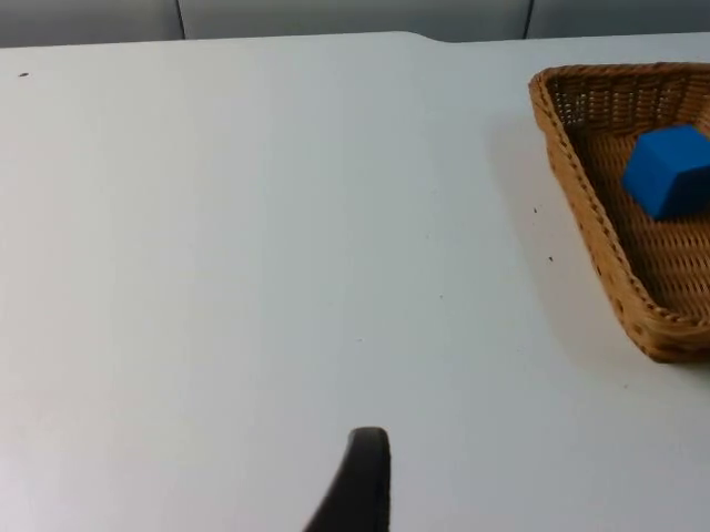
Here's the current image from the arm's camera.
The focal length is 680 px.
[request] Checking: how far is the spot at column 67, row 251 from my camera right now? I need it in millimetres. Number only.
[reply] 540
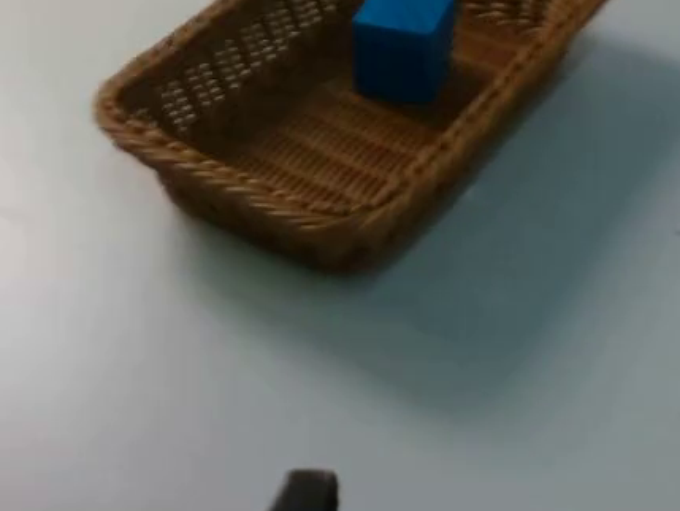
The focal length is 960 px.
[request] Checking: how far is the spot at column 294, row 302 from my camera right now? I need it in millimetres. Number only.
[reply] 512
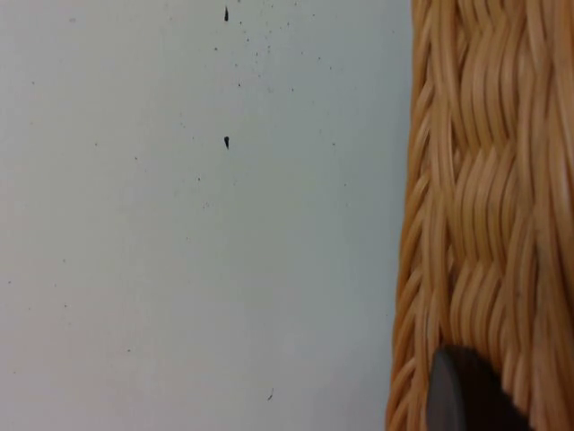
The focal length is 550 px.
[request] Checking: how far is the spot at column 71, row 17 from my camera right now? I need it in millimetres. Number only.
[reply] 211
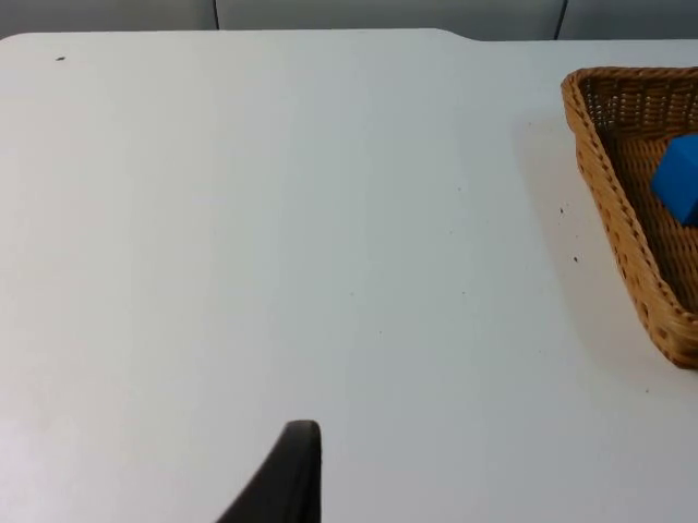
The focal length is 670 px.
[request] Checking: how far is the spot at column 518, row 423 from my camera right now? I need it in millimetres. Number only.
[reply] 433
